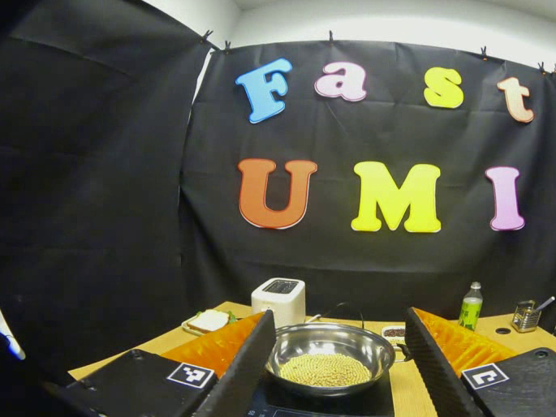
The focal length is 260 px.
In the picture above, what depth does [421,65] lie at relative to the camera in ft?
2.809

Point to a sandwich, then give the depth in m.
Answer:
(208, 323), 0.649 m

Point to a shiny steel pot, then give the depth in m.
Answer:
(329,358), 0.445 m

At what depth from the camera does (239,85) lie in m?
1.070

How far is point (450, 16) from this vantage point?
91.2cm

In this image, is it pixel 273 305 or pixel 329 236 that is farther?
pixel 329 236

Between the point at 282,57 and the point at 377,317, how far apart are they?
1331 mm

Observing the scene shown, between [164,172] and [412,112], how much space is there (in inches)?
40.45

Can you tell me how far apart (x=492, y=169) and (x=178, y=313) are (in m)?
1.419

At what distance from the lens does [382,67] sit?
906mm

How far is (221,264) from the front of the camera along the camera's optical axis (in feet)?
3.331

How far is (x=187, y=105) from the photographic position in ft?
3.378

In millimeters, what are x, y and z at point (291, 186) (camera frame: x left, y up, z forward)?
(-50, 95, 972)

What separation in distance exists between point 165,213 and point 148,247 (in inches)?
6.36

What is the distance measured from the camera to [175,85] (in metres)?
0.962

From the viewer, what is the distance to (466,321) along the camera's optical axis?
507mm

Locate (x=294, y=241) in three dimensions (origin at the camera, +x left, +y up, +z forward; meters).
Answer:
(-0.057, -0.137, 0.948)

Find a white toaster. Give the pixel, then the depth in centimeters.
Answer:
(278, 300), 63.3 centimeters

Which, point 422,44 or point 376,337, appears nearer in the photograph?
point 376,337

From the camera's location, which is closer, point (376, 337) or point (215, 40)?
point (376, 337)
